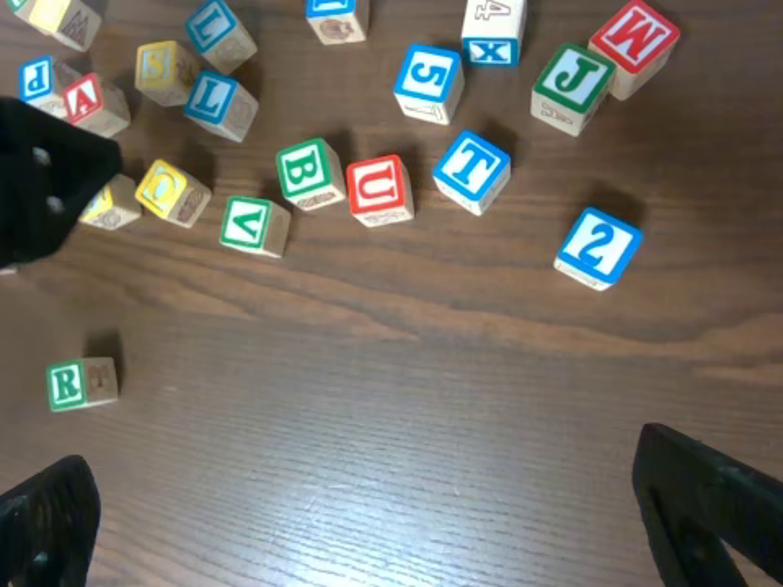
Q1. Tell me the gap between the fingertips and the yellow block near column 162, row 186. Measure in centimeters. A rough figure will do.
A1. about 28 cm

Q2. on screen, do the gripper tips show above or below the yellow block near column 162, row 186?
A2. below

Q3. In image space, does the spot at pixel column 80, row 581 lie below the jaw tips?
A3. yes

